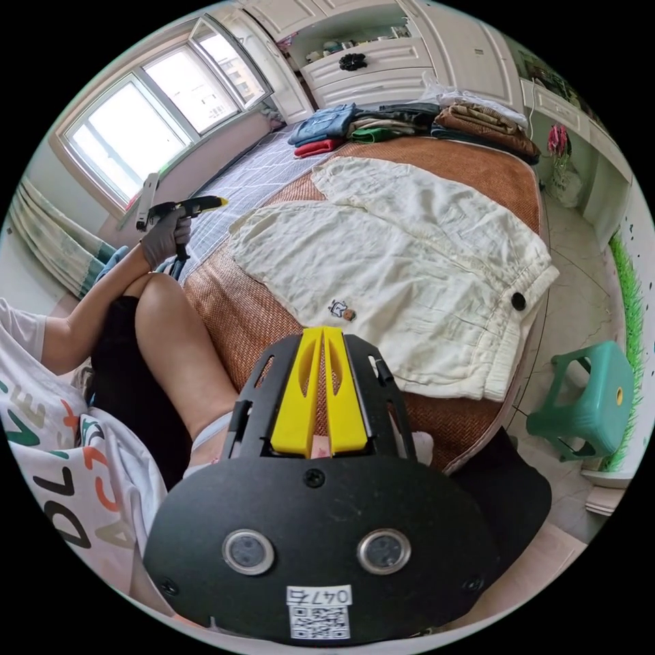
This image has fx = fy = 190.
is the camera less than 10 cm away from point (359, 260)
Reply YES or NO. NO
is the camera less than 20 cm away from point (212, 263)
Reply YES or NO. NO
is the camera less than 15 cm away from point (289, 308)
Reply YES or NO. NO
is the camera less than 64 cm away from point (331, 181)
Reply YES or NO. YES
